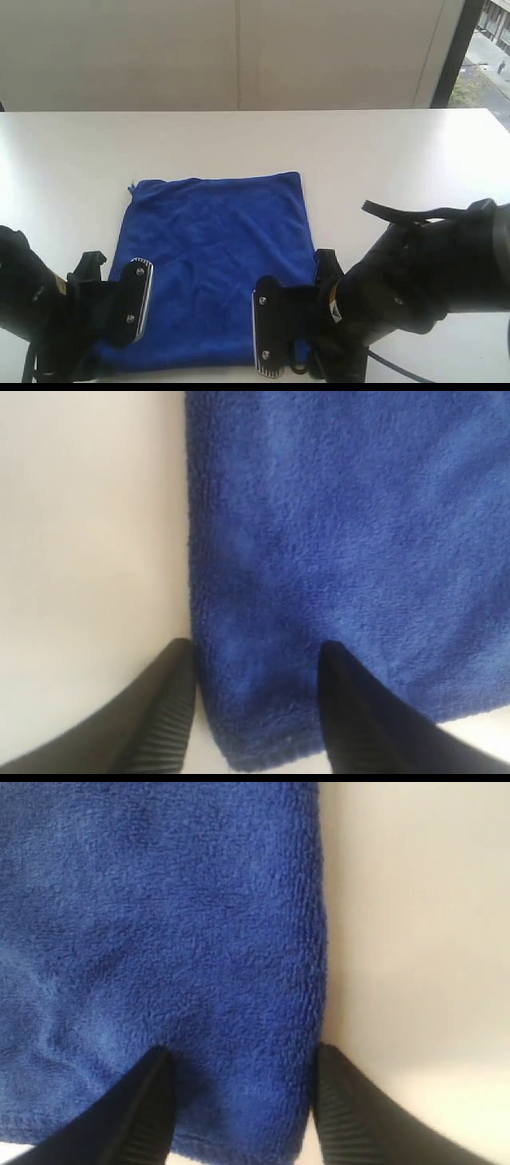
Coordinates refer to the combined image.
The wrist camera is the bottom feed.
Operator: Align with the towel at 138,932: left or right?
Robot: Left
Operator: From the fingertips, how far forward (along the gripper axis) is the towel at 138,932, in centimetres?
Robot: 1.8 cm
